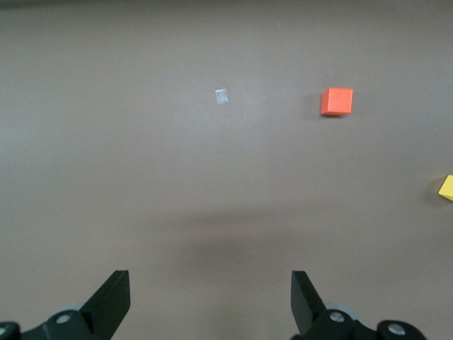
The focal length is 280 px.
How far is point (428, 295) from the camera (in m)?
0.651
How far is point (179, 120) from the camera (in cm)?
61.6
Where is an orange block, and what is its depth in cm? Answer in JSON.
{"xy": [337, 98], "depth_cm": 55.7}
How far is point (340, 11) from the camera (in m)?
0.585
